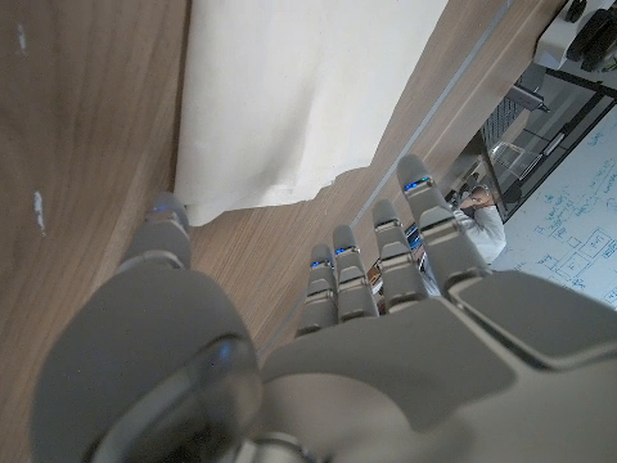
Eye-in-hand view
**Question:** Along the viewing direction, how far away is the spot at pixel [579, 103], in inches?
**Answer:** approximately 75.5 inches

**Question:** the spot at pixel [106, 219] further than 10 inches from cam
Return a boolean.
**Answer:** false

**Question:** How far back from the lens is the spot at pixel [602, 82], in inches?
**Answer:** approximately 73.1 inches

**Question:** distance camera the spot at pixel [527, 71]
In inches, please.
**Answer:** approximately 32.5 inches

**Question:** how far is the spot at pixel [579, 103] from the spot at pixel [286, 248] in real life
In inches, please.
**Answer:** approximately 92.2 inches

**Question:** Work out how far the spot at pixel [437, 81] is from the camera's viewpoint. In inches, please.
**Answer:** approximately 15.7 inches

